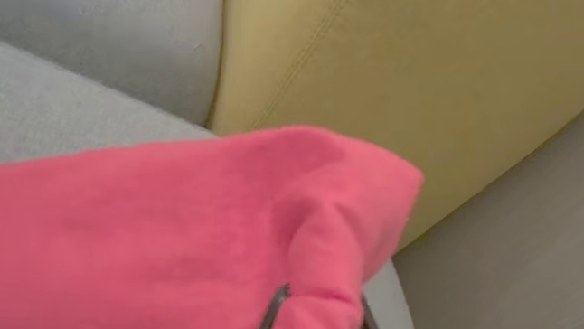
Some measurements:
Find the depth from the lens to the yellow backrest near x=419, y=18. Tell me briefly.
Roughly 38.6 cm.
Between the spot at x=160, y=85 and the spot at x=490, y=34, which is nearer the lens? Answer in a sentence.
The spot at x=490, y=34 is closest.
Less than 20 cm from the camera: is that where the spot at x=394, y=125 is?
no
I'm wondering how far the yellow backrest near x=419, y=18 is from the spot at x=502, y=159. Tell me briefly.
Best guess: 19.5 cm.
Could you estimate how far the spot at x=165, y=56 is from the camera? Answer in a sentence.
The camera is 48.2 cm from the spot at x=165, y=56.
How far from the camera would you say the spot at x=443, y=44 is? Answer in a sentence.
I'd say 39.8 cm.
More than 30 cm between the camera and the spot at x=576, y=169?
yes
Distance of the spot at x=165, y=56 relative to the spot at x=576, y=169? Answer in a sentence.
That's roughly 44.1 cm.
